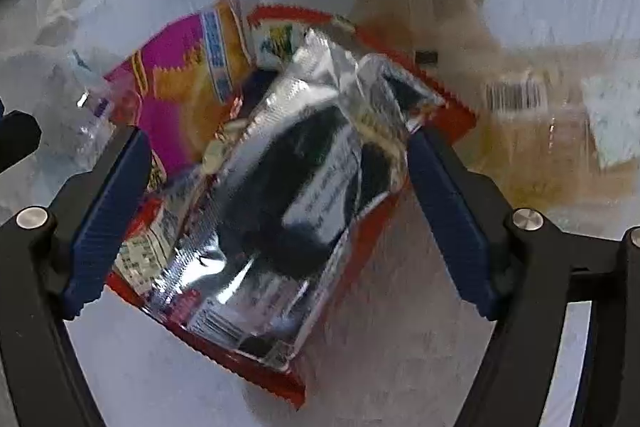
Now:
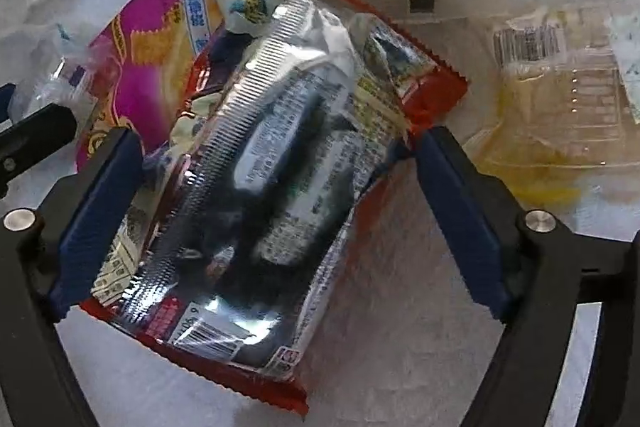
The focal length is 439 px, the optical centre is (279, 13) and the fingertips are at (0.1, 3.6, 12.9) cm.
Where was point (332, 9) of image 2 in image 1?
[347, 52]
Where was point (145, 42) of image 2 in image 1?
[167, 79]
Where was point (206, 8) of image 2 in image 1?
[225, 51]
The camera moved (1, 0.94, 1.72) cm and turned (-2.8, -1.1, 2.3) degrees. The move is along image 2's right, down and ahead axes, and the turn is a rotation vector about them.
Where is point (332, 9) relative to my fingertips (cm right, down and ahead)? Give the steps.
In image 1: (347, 52)
Lens distortion: small
With the camera's turn undone = (347, 52) rotated by (2.8, 1.1, -2.3) degrees = (357, 28)
Disparity in x = 357 - 332 = 25 px
Pixels from centre = 357 - 279 = 78 px
Depth = (focal length * move right - pixels from centre * move ahead) / disparity = (439 * 1 - 78 * 1.72) / 25 = (439 - 134.16) / 25 = 304.84 / 25 = 12.2 cm
Right of the camera = (x - centre x) * depth / focal length = (332 - 279) * 12.2 / 439 = 1.5 cm
Down from the camera = (y - centre y) * depth / focal length = (9 - 13) * 12.2 / 439 = -0.1 cm
Offset = (right, down, depth) - fingertips = (1.5, -0.1, 12.2) - (0.1, 3.6, 12.9) = (1.4, -3.7, -0.7) cm
Between the fingers? no
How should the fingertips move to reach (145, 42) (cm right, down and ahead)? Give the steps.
In image 1: (167, 79)
Lens distortion: small
With the camera's turn undone = (167, 79) rotated by (2.8, 1.1, -2.3) degrees = (179, 61)
Disparity in x = 179 - 145 = 34 px
Pixels from centre = 179 - 279 = -100 px
Depth = (focal length * move right - pixels from centre * move ahead) / disparity = (439 * 1 - (-100) * 1.72) / 34 = (439 - (-172)) / 34 = 611 / 34 = 18.0 cm
Right of the camera ~ -5.7 cm
Down from the camera ~ 1.2 cm
Offset = (right, down, depth) - fingertips = (-5.7, 1.2, 18.0) - (0.1, 3.6, 12.9) = (-5.8, -2.4, 5.1) cm
Between the fingers? no
